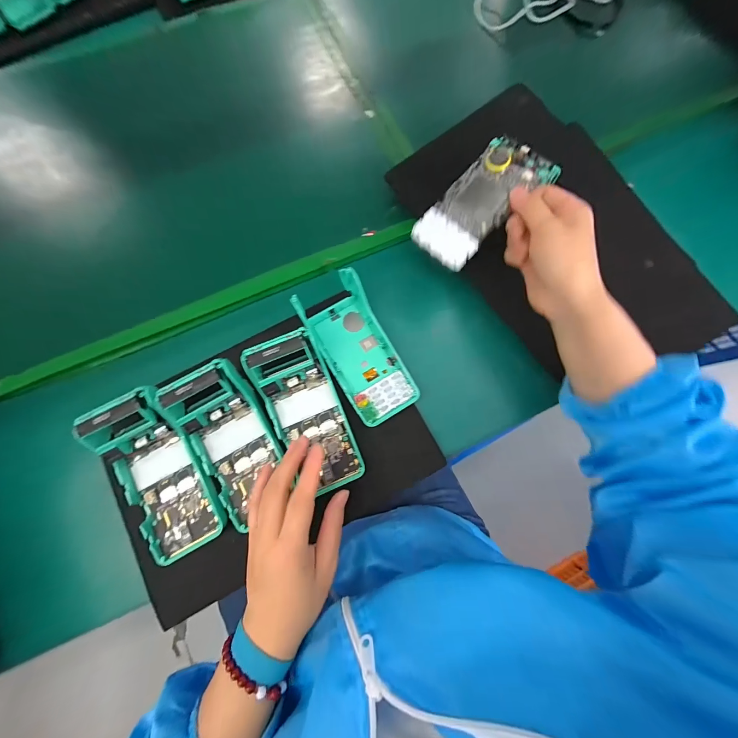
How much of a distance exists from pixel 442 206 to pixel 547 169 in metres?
0.11

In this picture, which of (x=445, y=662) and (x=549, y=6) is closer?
(x=445, y=662)

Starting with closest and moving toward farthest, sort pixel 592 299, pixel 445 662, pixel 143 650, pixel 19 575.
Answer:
1. pixel 445 662
2. pixel 592 299
3. pixel 19 575
4. pixel 143 650

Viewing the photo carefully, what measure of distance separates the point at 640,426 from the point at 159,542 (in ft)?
1.59

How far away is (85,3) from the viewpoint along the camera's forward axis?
20.13 inches

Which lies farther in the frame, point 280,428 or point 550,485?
point 550,485

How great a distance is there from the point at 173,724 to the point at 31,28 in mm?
946

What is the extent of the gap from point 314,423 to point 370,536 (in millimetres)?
157

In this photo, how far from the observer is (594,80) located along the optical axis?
660 millimetres

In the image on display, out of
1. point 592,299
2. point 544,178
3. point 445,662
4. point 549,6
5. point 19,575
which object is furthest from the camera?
point 549,6

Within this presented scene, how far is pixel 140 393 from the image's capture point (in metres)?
0.32

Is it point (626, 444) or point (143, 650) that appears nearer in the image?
point (626, 444)

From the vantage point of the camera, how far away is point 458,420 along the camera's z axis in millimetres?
442

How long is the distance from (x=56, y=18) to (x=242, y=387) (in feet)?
2.33

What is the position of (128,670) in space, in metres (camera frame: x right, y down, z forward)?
(-1.130, 1.418, 1.482)

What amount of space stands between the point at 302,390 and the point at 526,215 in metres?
0.30

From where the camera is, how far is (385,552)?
0.36 m

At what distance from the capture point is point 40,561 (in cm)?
37.4

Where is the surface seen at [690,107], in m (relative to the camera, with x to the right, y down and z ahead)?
(0.562, -0.457, 0.551)

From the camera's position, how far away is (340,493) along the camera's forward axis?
0.987ft

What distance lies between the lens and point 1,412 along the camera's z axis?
0.37m

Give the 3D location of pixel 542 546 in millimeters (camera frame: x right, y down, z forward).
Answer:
(331, 339, 602)

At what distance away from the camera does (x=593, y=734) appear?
6.34 inches
